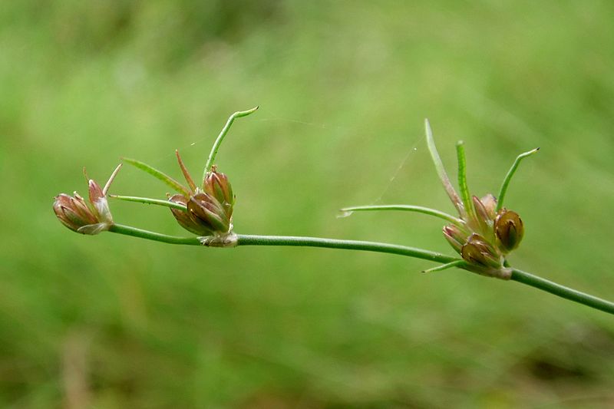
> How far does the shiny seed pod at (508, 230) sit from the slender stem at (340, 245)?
~1.5 cm
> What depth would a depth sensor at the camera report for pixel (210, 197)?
~8.4 cm
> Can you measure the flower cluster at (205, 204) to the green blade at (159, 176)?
~0.4 cm
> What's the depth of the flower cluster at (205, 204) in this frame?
~8.3 cm
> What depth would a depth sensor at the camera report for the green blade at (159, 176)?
~8.2 cm
